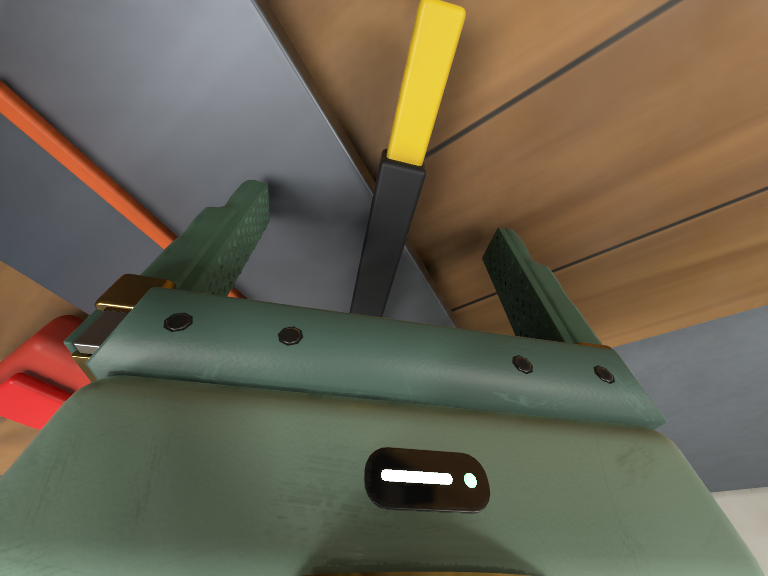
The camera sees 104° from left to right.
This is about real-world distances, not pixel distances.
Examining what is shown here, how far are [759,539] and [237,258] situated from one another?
4003 millimetres

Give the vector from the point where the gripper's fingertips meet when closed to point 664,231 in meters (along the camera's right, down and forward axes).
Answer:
(0.151, 0.001, 0.013)

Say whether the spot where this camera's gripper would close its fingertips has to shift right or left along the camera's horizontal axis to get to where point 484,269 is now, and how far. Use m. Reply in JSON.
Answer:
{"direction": "right", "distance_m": 0.061}

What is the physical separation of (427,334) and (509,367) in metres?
0.019

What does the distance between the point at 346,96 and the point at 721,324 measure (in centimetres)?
187.2

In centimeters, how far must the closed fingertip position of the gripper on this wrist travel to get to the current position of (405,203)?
3.1

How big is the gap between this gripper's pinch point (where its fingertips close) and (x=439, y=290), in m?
0.068

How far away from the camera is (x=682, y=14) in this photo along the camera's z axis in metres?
0.108

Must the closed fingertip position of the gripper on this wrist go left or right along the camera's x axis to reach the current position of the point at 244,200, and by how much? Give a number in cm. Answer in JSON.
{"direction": "left", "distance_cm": 5.6}

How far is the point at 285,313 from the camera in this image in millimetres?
64

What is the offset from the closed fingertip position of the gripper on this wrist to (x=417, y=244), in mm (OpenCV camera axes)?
(19, 6, 26)

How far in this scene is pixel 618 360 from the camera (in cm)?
7.4

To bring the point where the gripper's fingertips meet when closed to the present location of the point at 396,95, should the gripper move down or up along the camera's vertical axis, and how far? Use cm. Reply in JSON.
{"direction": "up", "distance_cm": 5.0}

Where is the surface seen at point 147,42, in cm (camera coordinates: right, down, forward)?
(-8.6, -9.0, 11.0)

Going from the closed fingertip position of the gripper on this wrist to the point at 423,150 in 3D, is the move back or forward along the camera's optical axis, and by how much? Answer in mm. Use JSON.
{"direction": "back", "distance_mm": 39}

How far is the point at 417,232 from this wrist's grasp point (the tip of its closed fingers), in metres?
0.028

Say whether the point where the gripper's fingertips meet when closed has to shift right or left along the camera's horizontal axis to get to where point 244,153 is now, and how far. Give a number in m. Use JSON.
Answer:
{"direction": "left", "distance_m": 0.062}

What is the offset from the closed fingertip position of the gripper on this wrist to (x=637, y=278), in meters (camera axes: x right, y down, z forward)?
(0.154, 0.026, 0.033)

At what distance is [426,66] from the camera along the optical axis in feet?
0.309

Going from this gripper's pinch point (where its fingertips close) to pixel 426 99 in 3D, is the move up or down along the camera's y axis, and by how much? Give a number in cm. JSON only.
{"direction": "up", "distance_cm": 3.1}
